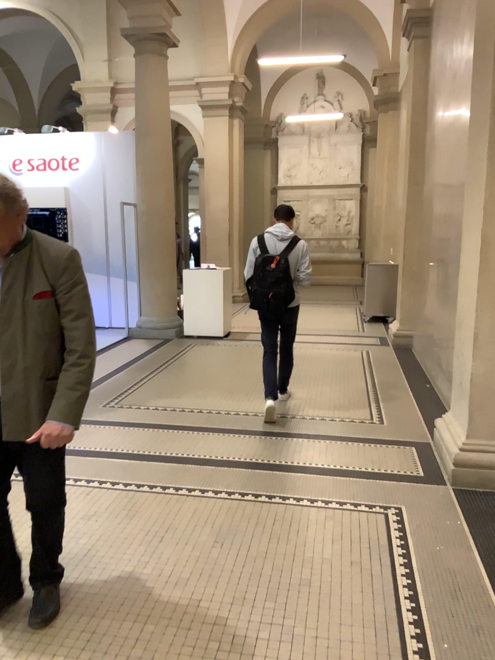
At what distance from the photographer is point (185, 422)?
443 centimetres

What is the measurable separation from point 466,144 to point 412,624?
280 centimetres

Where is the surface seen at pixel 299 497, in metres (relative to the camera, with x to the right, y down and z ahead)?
(0.29, 0.98, 3.19)

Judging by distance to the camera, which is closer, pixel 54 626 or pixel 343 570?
pixel 54 626

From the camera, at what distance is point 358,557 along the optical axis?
2.60 m

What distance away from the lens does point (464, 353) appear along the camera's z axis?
350cm

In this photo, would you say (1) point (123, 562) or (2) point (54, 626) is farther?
(1) point (123, 562)

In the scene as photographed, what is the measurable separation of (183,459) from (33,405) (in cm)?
194

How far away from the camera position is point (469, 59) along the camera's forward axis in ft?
11.3

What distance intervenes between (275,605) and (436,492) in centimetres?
141

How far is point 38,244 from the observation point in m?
2.00

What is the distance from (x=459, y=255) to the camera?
363cm

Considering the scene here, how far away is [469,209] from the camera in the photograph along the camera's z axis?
346 centimetres

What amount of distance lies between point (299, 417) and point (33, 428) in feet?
9.40

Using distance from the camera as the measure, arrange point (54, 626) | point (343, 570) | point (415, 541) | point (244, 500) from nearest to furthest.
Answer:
point (54, 626), point (343, 570), point (415, 541), point (244, 500)

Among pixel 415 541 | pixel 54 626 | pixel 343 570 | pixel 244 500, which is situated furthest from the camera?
pixel 244 500

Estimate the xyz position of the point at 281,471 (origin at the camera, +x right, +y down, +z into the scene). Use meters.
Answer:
(0.21, 0.93, 3.55)

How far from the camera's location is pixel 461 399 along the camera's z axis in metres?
3.55

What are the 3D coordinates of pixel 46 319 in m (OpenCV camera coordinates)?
(-0.71, -0.03, 1.95)

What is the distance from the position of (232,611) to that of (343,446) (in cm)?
191

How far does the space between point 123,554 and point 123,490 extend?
69 cm

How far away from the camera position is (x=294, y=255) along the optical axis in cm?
449

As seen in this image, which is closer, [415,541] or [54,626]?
[54,626]
